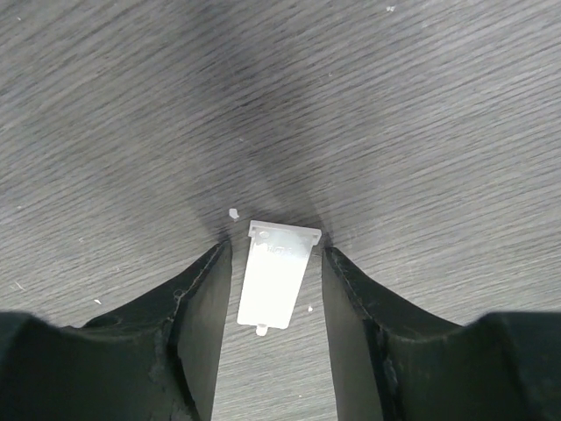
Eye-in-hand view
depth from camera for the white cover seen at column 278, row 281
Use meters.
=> 0.159 meters.
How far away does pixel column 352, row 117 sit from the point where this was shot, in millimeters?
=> 119 millimeters.
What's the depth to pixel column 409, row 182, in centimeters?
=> 13.3 centimeters.
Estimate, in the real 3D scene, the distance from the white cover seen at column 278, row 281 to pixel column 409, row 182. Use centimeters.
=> 6.6 centimeters.
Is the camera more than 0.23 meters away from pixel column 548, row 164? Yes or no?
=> No.
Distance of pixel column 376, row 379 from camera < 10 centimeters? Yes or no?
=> Yes.
